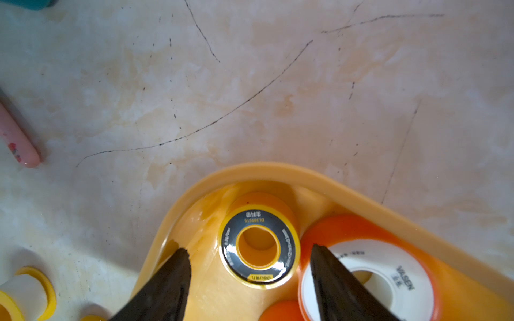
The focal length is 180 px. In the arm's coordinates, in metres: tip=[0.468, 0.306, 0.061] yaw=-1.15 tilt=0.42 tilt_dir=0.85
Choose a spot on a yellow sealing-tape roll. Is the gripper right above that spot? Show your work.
Yellow sealing-tape roll: at (257, 236)
Going straight down, the gripper lands at: (260, 231)
Error right in the image ~ -0.002 m
Error up in the image ~ -0.005 m
Image right, in the arm's axes = (cos(yaw), sin(yaw)) = (cos(-1.15), sin(-1.15)) = (0.408, -0.913)
Image up, in the arm's axes = (-sin(yaw), cos(yaw)) = (0.913, 0.408)
Move = error right * image right + error up * image up = -0.002 * (0.408, -0.913) + (-0.005) * (0.913, 0.408) = (-0.005, 0.000) m
Goal = tip + move = (0.468, 0.306) + (-0.005, 0.000) = (0.463, 0.306) m
Length of the move = sqrt((-0.005)**2 + 0.000**2) = 0.005 m
Lined up (within 0.02 m)? 0.005 < 0.02, so yes
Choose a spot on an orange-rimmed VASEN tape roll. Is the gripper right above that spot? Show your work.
Orange-rimmed VASEN tape roll: at (386, 263)
Going straight down, the gripper lands at: (260, 231)
Error right in the image ~ 0.071 m
Error up in the image ~ -0.005 m
Image right, in the arm's axes = (cos(yaw), sin(yaw)) = (cos(-1.15), sin(-1.15)) = (0.408, -0.913)
Image up, in the arm's axes = (-sin(yaw), cos(yaw)) = (0.913, 0.408)
Move = error right * image right + error up * image up = 0.071 * (0.408, -0.913) + (-0.005) * (0.913, 0.408) = (0.024, -0.067) m
Goal = tip + move = (0.468, 0.306) + (0.024, -0.067) = (0.492, 0.239) m
Length of the move = sqrt(0.024**2 + (-0.067)**2) = 0.071 m
Lined up (within 0.02 m)? 0.071 >= 0.02, so no
